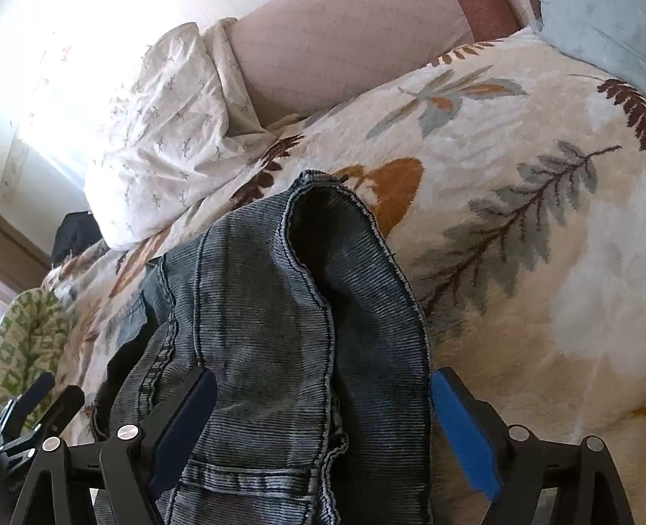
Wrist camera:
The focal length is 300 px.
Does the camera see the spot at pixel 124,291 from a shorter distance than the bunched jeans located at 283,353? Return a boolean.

False

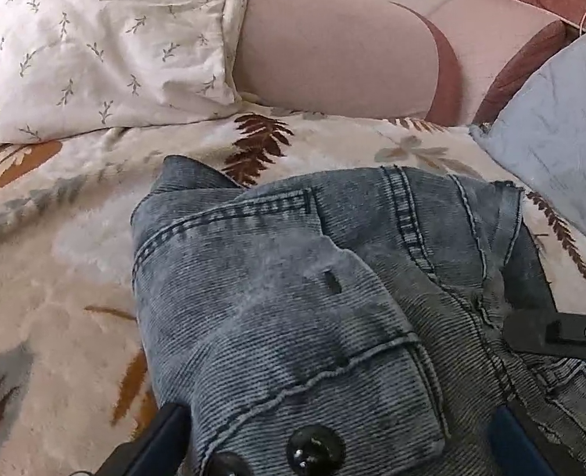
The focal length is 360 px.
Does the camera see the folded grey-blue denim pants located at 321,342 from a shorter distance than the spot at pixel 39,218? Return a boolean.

True

